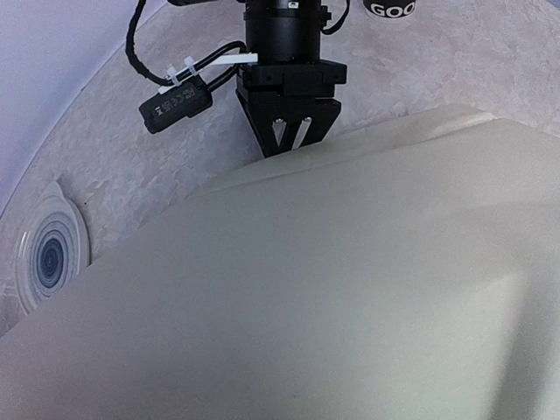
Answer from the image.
1. How far away from the viewer does the surface at [236, 22] sit? Tell me briefly.
About 15 inches from the camera.
2. Estimate the real-world distance between the surface at [95, 83] and the surface at [236, 22]. Tell me briefly.
They're about 10 inches apart.
3. Which one is closer to the lens, the surface at [107, 103] or the surface at [252, 41], in this image? Tell me briefly.
Should be the surface at [252, 41].
4. Which has the lower depth value, the surface at [290, 105] or the surface at [368, 14]? Tell me briefly.
The surface at [290, 105].
5. Measure how far the surface at [290, 105] and the surface at [252, 41] are from each other. Tell me briefly.
Estimated: 2 inches.
6. Tell me how far into the scene the surface at [46, 79] sits, measured from the camera. Tell me briefly.
16 inches from the camera.
